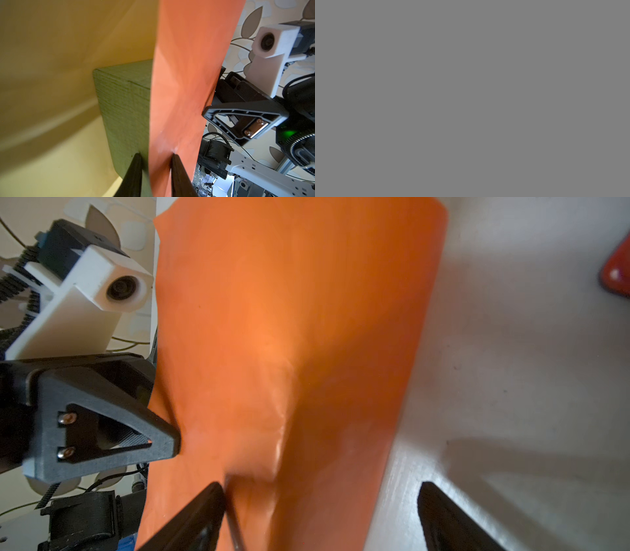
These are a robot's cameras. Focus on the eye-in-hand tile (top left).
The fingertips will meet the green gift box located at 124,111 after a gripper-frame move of 23 millimeters to the left, 44 millimeters up and 6 millimeters forward.
